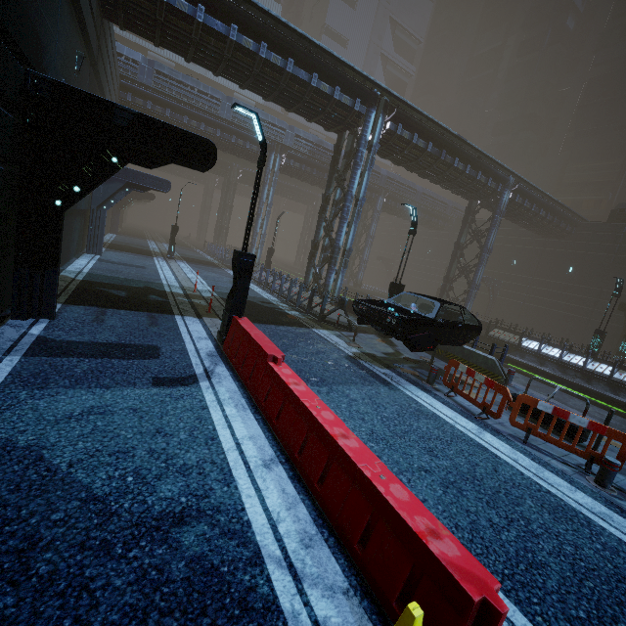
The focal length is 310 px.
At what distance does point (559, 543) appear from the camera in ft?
13.5

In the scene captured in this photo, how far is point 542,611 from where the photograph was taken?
3129mm

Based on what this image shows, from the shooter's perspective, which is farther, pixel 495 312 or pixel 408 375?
pixel 495 312

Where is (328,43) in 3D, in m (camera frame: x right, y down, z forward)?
(2.58, -45.84, 53.25)

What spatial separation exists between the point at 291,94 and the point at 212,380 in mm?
15435

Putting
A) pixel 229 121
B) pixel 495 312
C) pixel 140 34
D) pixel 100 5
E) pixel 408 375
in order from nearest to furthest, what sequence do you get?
pixel 408 375, pixel 100 5, pixel 140 34, pixel 229 121, pixel 495 312

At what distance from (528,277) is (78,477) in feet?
133

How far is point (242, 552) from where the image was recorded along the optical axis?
2992 millimetres

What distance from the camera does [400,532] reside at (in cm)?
282

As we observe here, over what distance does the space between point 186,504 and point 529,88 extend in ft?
218

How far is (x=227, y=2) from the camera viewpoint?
41.3 ft

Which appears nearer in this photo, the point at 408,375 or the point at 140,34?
the point at 408,375

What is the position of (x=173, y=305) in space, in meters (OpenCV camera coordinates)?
(-4.87, -0.26, 10.94)

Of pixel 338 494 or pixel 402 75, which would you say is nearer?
pixel 338 494

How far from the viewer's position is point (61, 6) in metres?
8.30

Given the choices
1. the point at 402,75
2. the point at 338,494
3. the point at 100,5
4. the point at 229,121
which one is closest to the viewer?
the point at 338,494

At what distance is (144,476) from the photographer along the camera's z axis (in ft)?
11.7

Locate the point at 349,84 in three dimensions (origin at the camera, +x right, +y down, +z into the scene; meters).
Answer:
(1.87, -11.62, 15.92)

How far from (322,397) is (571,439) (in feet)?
20.4

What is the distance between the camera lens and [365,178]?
18.0m

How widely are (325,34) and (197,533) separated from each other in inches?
2760

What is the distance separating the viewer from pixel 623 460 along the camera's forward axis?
600 centimetres

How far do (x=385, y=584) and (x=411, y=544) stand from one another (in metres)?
0.47
